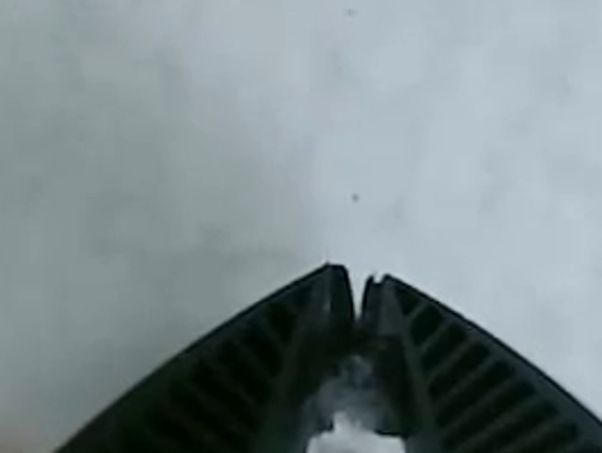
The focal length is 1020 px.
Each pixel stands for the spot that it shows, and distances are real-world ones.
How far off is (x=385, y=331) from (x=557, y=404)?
0.089 ft

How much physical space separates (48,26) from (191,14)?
0.073 feet

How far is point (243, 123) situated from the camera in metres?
0.171

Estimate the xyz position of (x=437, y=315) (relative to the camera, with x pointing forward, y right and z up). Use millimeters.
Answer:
(130, 17, -11)

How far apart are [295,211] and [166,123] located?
0.026 metres

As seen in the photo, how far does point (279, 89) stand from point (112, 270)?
0.131 ft

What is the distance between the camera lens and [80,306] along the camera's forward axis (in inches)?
6.61

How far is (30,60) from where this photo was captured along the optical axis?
16.7 cm

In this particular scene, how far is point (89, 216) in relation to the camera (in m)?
0.168

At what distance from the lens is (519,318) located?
17.7 cm

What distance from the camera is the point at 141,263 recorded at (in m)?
0.169

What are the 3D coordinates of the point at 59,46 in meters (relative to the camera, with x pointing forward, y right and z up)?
(0.167, -0.038, 0.029)

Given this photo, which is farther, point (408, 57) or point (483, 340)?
point (408, 57)

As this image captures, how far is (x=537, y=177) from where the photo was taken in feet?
0.583

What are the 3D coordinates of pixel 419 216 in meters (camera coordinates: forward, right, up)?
(0.175, 0.020, 0.002)

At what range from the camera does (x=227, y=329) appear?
0.415ft

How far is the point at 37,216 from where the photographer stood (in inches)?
6.57

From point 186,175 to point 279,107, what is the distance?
0.019 meters

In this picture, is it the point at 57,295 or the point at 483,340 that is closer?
the point at 483,340
